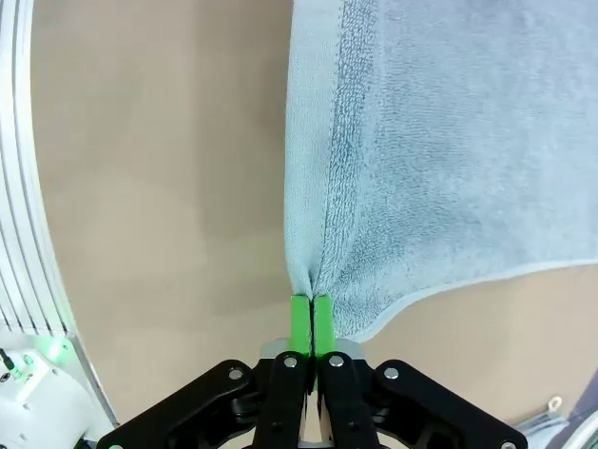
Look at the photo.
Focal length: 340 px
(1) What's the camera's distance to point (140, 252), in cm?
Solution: Approx. 20.1 centimeters.
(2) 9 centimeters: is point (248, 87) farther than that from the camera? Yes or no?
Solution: Yes.
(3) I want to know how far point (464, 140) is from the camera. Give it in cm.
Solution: Approx. 18.2 centimeters.
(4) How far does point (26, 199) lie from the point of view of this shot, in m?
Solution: Approx. 0.310 meters.
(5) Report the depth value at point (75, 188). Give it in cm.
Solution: Approx. 18.2 centimeters.
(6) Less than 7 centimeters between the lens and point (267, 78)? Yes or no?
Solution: No.
